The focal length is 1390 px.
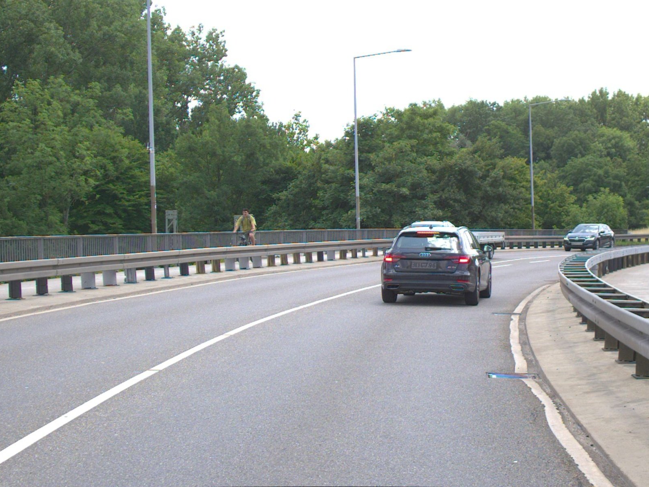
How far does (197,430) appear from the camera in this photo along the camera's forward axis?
10165 mm

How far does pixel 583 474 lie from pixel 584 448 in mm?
883

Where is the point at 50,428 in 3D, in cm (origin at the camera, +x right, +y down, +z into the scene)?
(-196, 132, 995)

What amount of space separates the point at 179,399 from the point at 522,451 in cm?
336

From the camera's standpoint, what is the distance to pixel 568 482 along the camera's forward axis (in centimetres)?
827

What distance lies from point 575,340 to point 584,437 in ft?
23.6

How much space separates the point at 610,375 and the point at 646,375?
420 millimetres

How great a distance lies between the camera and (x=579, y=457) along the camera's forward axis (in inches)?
355

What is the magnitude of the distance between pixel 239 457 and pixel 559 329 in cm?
1056

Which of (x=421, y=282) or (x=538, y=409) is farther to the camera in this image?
(x=421, y=282)

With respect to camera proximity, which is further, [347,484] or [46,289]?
[46,289]

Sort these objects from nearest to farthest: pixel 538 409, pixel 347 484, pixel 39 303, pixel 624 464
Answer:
pixel 347 484 → pixel 624 464 → pixel 538 409 → pixel 39 303

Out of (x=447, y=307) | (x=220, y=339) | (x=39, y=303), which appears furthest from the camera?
(x=447, y=307)

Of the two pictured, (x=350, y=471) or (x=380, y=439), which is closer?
(x=350, y=471)

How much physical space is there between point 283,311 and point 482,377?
9.20m

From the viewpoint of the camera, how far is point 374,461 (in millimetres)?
8905

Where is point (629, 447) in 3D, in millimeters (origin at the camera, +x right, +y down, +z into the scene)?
(2023, 1345, 9237)

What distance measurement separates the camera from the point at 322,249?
4486cm

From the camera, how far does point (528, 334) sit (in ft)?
61.5

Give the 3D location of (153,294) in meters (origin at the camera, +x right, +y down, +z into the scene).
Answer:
(-3.36, 0.98, 27.21)

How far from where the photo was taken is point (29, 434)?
964 cm

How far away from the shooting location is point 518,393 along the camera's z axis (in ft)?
41.2

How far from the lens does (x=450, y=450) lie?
9530 millimetres
